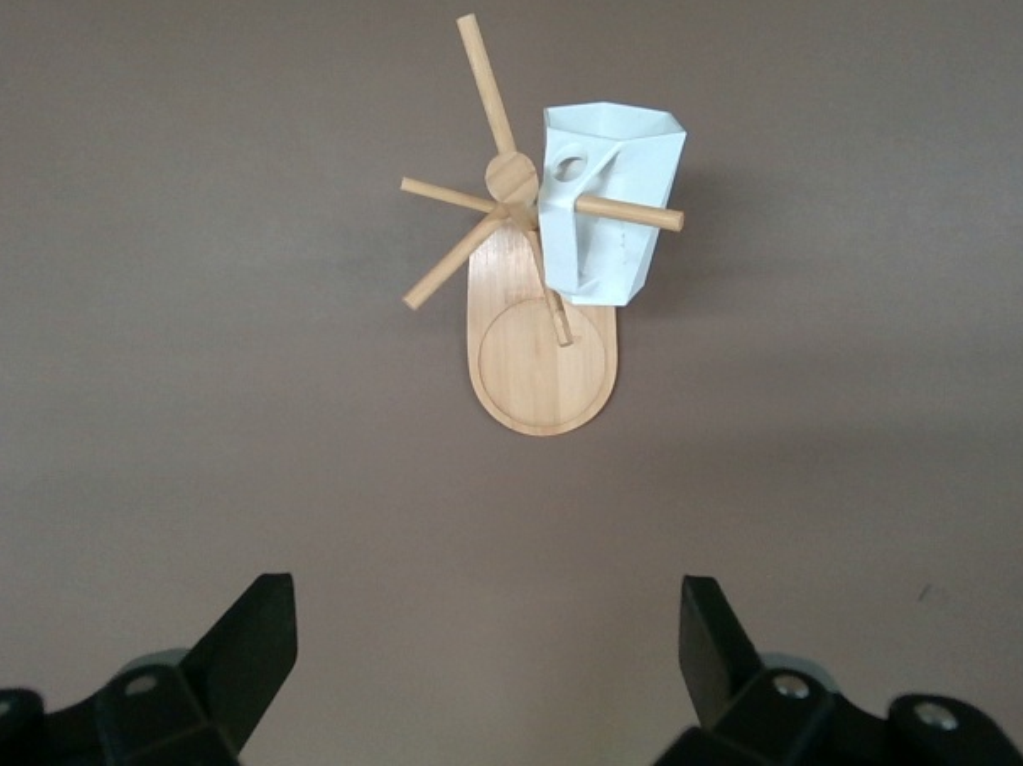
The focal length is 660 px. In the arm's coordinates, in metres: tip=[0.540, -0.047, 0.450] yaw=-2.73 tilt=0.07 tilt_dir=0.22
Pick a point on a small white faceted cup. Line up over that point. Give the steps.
Small white faceted cup: at (622, 257)
Spot straight below the gripper: (550, 399)
Gap right in the picture ≈ 0.050 m
Gap up in the picture ≈ 0.108 m
Picture right, in the arm's axes = (cos(yaw), sin(yaw)) = (cos(-2.73), sin(-2.73)) = (-0.916, -0.400)
Picture up, in the arm's axes = (-sin(yaw), cos(yaw)) = (0.400, -0.916)
Move = gap right × picture right + gap up × picture up = 0.050 × (-0.916, -0.400) + 0.108 × (0.400, -0.916) = (-0.003, -0.119) m
New position = tip + move = (0.540, -0.047) + (-0.003, -0.119) = (0.537, -0.166) m
Distance to move = √((-0.003)² + (-0.119)²) = 0.119 m
Lined up to begin with (within 0.02 m)? 0.119 ≥ 0.02, so no
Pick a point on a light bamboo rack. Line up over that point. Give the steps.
Light bamboo rack: at (541, 353)
Spot straight below the gripper: (550, 399)
Gap right in the picture ≈ -0.009 m
Gap up in the picture ≈ 0.043 m
Picture right, in the arm's axes = (cos(yaw), sin(yaw)) = (cos(-2.73), sin(-2.73)) = (-0.916, -0.400)
Picture up, in the arm's axes = (-sin(yaw), cos(yaw)) = (0.400, -0.916)
Move = gap right × picture right + gap up × picture up = -0.009 × (-0.916, -0.400) + 0.043 × (0.400, -0.916) = (0.025, -0.036) m
New position = tip + move = (0.540, -0.047) + (0.025, -0.036) = (0.565, -0.083) m
Distance to move = √(0.025² + (-0.036)²) = 0.044 m
Lined up to begin with (within 0.02 m)? 0.044 ≥ 0.02, so no
